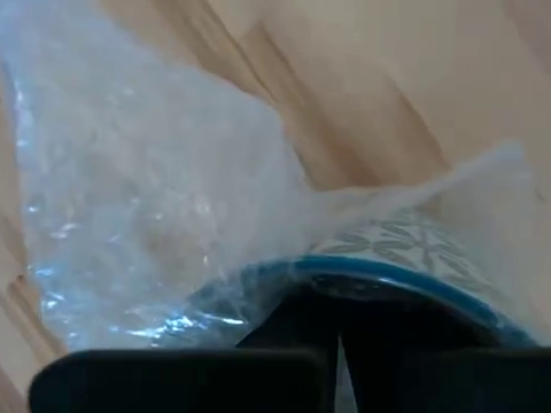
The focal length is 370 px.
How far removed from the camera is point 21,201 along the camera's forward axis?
0.192 meters

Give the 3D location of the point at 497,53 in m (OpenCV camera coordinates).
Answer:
(0.072, -0.050, 0.115)

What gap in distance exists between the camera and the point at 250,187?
15.9 cm

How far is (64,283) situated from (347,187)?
155 millimetres

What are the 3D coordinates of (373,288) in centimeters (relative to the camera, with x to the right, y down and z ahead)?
(2.0, 1.7, 7.5)

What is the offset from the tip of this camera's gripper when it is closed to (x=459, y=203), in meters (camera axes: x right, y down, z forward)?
(0.046, -0.020, 0.018)

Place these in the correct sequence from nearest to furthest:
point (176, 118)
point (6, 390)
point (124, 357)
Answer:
point (124, 357) < point (176, 118) < point (6, 390)

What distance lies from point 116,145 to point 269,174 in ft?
0.244

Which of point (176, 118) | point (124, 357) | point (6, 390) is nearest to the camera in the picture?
point (124, 357)

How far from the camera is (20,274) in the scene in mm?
204

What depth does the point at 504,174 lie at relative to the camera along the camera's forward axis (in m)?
0.122

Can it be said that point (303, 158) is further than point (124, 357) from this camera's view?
Yes

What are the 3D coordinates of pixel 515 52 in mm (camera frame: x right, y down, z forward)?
(77, -49, 113)

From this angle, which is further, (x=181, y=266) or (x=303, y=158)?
(x=181, y=266)

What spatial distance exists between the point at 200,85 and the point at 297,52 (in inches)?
1.66

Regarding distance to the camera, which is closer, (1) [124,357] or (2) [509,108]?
(1) [124,357]

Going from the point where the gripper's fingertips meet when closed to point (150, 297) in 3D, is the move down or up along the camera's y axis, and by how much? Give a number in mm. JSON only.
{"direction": "down", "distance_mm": 26}

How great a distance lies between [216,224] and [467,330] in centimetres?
12.4

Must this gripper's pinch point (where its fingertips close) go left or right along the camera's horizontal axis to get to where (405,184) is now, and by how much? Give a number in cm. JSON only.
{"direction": "right", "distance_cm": 2.9}

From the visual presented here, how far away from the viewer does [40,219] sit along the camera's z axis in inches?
7.61

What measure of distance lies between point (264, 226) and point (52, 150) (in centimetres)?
10.9

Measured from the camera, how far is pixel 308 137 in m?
0.140

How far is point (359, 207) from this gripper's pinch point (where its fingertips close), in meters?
0.040

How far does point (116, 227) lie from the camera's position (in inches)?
7.33

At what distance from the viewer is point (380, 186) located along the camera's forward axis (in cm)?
13.7

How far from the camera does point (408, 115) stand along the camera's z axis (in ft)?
0.418

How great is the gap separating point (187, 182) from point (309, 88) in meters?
0.069
